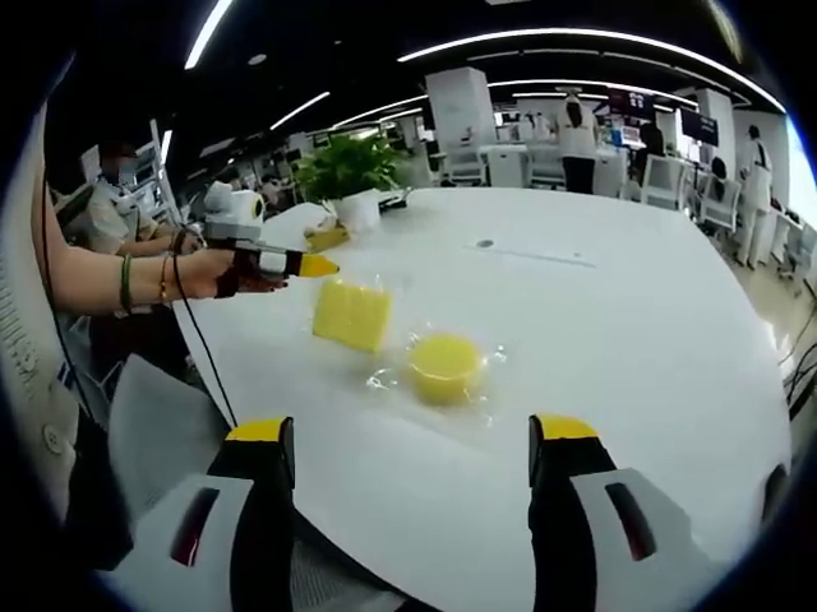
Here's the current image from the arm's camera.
Input: If the camera can't move and both are equally far away, which of the plant or the square yellow block near (352, 313) would need a more telephoto setting to fill the picture?
Output: the square yellow block
Input: Someone mistakenly called the smaller of these two the bigger one. Which did they call bigger, the plant or the square yellow block near (352, 313)?
Output: the square yellow block
Input: Of the statements the square yellow block near (352, 313) is nearer or the plant is nearer, regarding closeness to the lens, which one holds?
Output: the square yellow block is nearer
